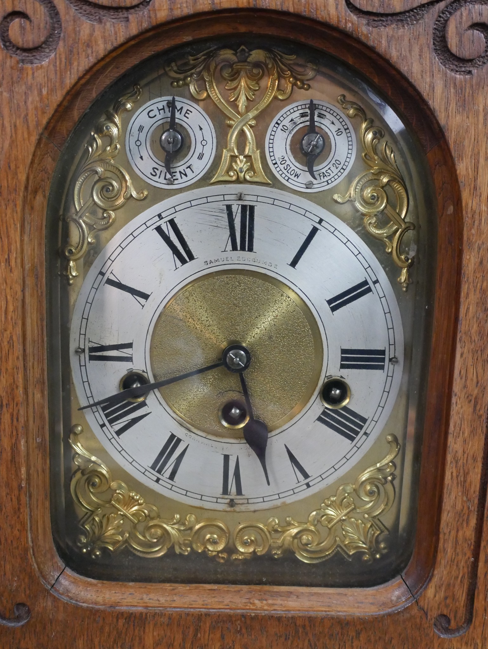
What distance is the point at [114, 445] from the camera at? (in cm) 41.5 centimeters
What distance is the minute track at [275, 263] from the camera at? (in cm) 40.5 centimeters
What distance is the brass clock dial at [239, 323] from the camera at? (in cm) 40.8 centimeters
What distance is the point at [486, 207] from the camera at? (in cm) 38.0 centimeters
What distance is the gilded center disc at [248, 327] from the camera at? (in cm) 40.8 centimeters
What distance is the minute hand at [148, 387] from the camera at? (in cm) 40.4 centimeters
